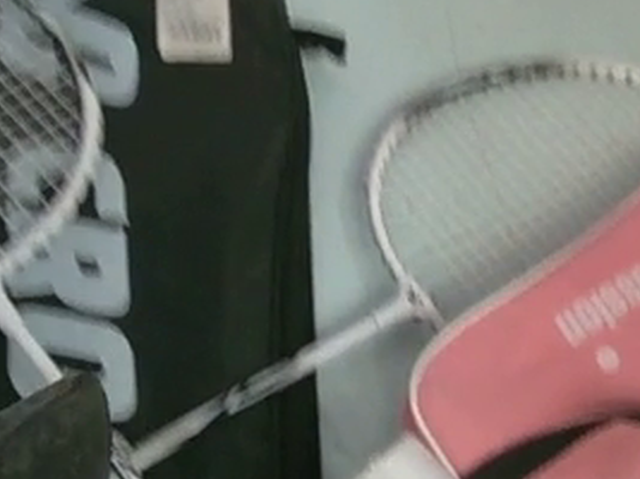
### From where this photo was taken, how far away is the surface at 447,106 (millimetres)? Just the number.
557

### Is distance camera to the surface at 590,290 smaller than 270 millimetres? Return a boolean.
False

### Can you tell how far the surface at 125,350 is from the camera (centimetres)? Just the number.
44.4

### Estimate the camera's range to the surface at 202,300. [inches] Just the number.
18.2

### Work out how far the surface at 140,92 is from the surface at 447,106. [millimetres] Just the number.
162

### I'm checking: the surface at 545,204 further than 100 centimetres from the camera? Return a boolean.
False

